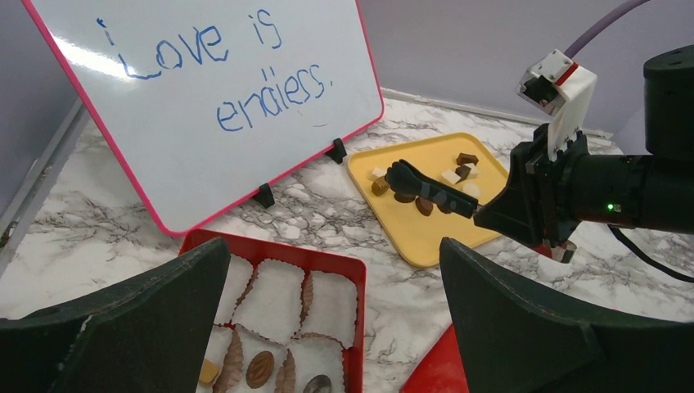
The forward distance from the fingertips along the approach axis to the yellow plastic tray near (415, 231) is 22.4 cm.
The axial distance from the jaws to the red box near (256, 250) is 13.5 cm.
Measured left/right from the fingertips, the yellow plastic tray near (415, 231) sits 10.6 cm right.
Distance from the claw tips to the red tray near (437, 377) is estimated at 33.5 cm.
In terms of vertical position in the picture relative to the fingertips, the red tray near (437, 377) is further down.
